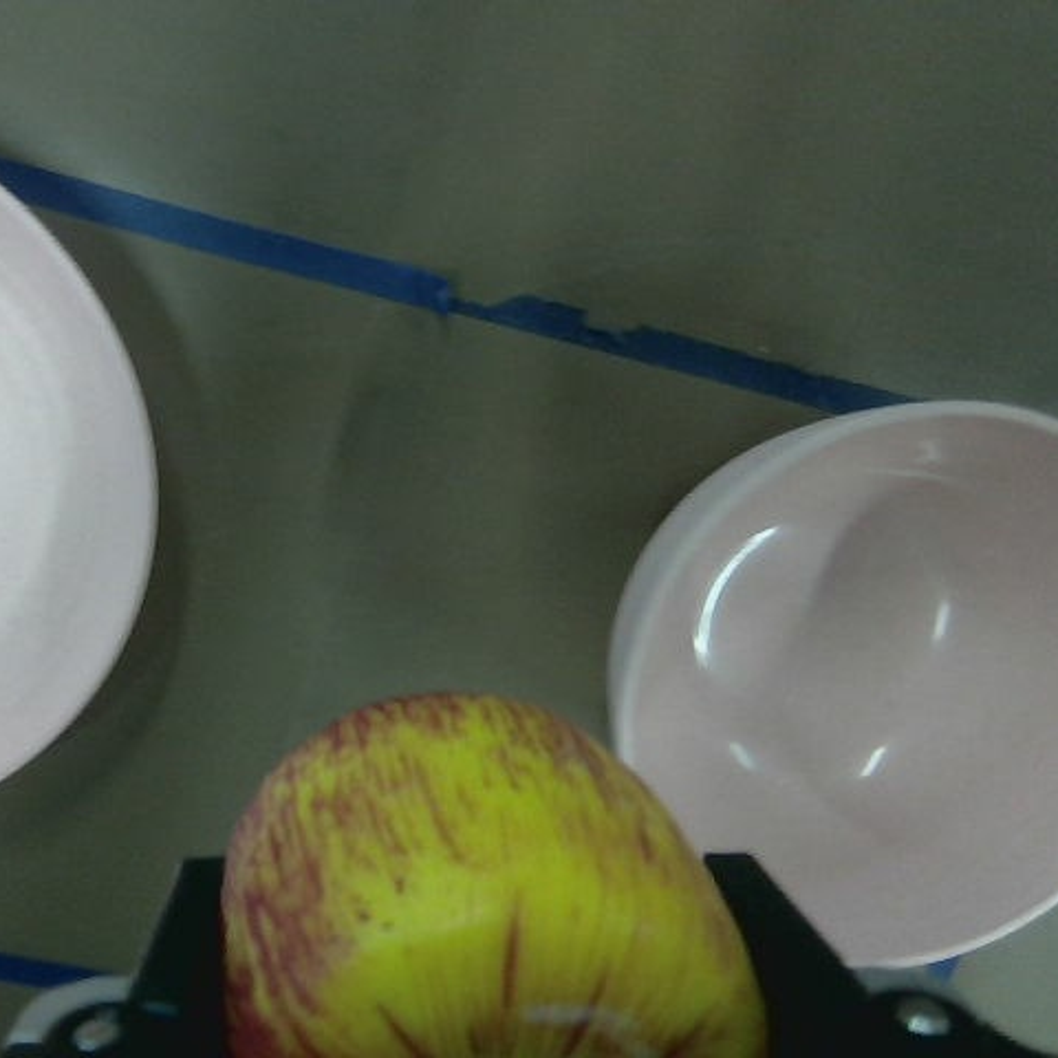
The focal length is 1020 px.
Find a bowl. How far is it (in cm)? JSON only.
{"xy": [845, 666], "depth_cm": 30.7}
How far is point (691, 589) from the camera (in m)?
0.30
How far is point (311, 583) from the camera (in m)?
0.29
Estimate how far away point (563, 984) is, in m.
0.12
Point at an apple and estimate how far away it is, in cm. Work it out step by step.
Position in the image: (457, 882)
Endpoints: (225, 876), (708, 876)
Size in the image = 708 − 225 = 483 px
True size ≈ 6.5 cm
Distance = focal length × true size / size in the image = 1020 × 6.5 / 483 = 13.7 cm
